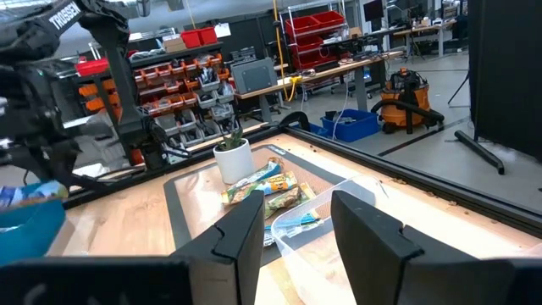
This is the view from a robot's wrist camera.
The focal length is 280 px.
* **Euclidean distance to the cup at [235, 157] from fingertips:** 44.4 cm.
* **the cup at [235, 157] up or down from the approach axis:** Down.
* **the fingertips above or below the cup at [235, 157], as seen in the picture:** Below.
